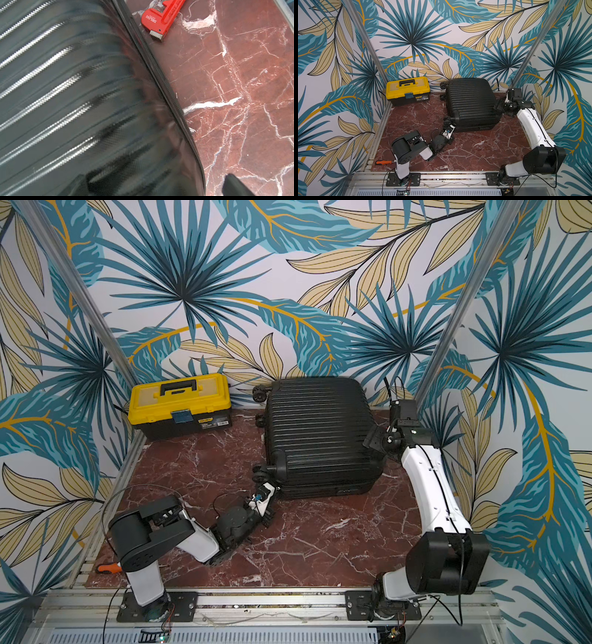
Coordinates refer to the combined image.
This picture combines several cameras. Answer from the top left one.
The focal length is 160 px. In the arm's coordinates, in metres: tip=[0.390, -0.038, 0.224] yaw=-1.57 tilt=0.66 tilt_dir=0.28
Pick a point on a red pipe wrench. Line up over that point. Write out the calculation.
Red pipe wrench: pixel (165, 14)
Where the gripper would land: (179, 140)
Gap right in the image: about -0.022 m
Gap up in the image: about 0.223 m
Image right, in the arm's axes = (cos(yaw), sin(yaw)) = (cos(-1.57), sin(-1.57)) = (0.001, -1.000)
Image up, in the arm's axes = (-sin(yaw), cos(yaw)) = (1.000, 0.001)
Move = gap right * image right + gap up * image up = -0.022 * (0.001, -1.000) + 0.223 * (1.000, 0.001) = (0.223, 0.022) m
Target = tip + move = (0.390, -0.038) + (0.223, 0.022) = (0.613, -0.016) m
Length of the move = sqrt(0.223^2 + 0.022^2) = 0.224 m
Lined up to begin with (within 0.02 m)? 0.224 >= 0.02, so no
